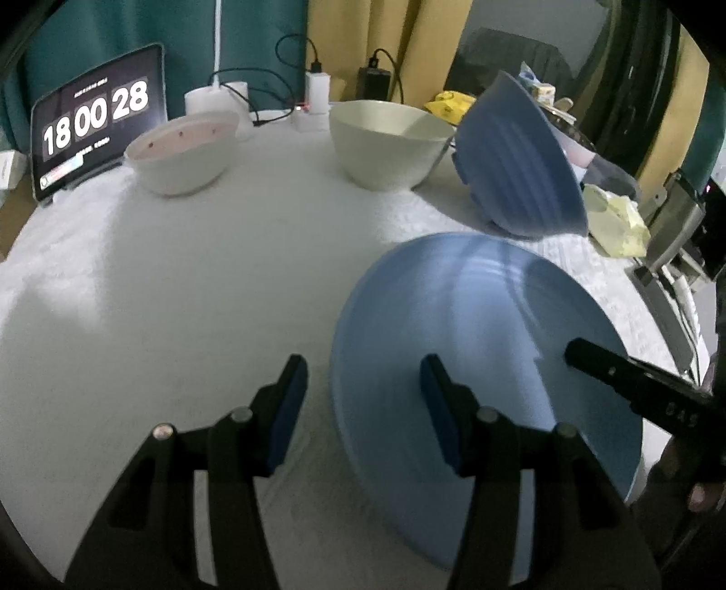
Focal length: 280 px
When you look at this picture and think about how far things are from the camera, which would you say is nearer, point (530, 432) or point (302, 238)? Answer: point (530, 432)
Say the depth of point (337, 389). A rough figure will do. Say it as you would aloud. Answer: ten centimetres
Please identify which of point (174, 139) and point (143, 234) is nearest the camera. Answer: point (143, 234)
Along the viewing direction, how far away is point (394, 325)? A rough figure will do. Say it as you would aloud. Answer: fourteen centimetres
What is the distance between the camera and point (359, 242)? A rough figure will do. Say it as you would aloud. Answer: twenty centimetres
